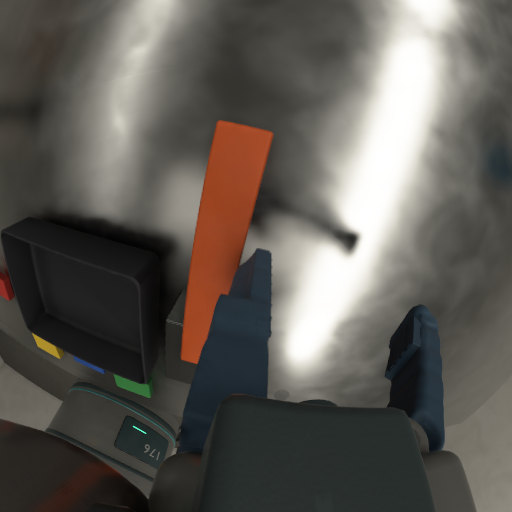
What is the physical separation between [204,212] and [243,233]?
2.5cm

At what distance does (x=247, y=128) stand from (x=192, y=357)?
0.170m

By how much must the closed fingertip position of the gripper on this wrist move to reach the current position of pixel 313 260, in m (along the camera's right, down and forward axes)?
(0.040, -0.008, 0.046)

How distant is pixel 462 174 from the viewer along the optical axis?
0.153 metres

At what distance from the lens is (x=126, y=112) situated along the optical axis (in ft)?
0.495

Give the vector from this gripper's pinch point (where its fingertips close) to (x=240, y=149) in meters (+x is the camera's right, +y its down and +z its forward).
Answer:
(-0.014, -0.066, -0.032)

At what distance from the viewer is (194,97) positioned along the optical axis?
14.7 centimetres

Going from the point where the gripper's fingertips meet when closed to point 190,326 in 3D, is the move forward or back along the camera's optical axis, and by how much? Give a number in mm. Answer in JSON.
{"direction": "forward", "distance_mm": 21}

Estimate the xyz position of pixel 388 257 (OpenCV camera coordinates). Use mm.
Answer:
(112, 1, 191)

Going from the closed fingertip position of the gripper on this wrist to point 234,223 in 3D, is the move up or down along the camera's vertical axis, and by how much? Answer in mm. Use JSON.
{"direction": "up", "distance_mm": 29}

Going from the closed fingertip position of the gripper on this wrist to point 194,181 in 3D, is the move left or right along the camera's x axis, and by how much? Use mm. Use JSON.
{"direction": "left", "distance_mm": 51}

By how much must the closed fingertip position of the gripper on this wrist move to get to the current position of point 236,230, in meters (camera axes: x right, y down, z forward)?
(-0.017, -0.026, -0.013)

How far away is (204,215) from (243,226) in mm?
23

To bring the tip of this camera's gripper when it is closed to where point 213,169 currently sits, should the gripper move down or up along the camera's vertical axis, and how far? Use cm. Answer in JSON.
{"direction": "up", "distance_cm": 5.7}

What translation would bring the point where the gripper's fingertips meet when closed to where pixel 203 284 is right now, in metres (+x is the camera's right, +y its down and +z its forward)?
(-0.039, 0.007, 0.004)

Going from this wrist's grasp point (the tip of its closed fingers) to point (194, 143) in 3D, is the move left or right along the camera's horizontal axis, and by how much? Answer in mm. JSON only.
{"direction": "left", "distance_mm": 50}

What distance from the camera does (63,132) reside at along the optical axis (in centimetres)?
15.5

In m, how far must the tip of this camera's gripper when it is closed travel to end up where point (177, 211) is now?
0.088

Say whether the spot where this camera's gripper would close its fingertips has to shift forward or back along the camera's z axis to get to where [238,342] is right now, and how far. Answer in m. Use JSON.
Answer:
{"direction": "back", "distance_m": 0.077}

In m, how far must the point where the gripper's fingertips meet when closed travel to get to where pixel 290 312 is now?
0.084
